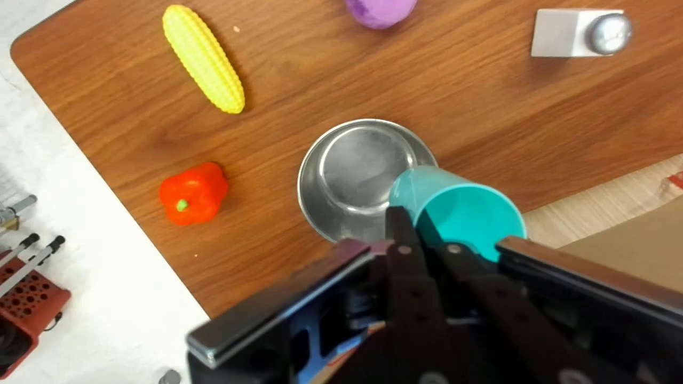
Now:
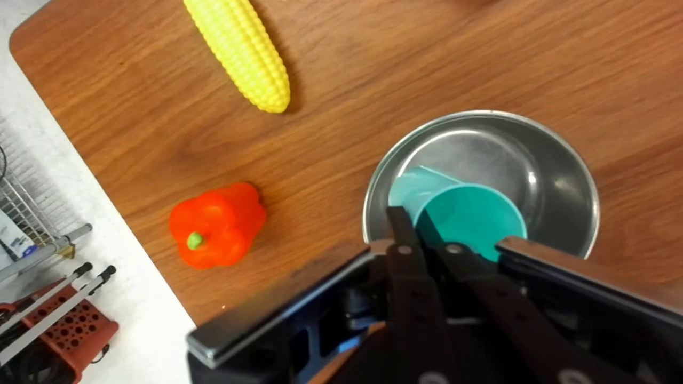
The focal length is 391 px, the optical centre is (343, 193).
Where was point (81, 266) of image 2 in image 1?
[27, 238]
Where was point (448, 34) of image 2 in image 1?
[353, 61]
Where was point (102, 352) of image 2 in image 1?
[55, 319]
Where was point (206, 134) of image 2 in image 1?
[180, 126]
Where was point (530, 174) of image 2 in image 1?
[408, 156]
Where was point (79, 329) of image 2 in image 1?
[30, 298]
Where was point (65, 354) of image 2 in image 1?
[19, 321]
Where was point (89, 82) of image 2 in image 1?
[83, 85]
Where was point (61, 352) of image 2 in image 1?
[14, 320]
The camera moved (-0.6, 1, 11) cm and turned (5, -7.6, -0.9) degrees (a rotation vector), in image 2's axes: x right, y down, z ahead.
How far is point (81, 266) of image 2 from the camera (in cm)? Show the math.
In image 1: (27, 238)
Lens distortion: small
With the camera's turn undone = (27, 238) rotated by (-5, 7.6, 0.9) degrees = (101, 263)
Disparity in x = 101 - 81 = 20 px
Pixels from centre = 101 - 343 = -242 px
Depth = (focal length × move right - pixels from centre × move ahead) / disparity = (391 × (-0.6) - (-242) × 11) / 20 = (-234.6 - (-2662)) / 20 = 2427.4 / 20 = 121.4 cm
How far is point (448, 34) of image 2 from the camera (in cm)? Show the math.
In image 1: (353, 61)
Lens distortion: small
With the camera's turn undone = (353, 61) rotated by (-5, 7.6, 0.9) degrees = (406, 97)
Disparity in y = 97 - 34 = 63 px
Pixels from centre = 97 - 193 = -96 px
Depth = (focal length × move down - pixels from centre × move ahead) / disparity = (391 × 1 - (-96) × 11) / 63 = (391 - (-1056)) / 63 = 1447 / 63 = 23.0 cm
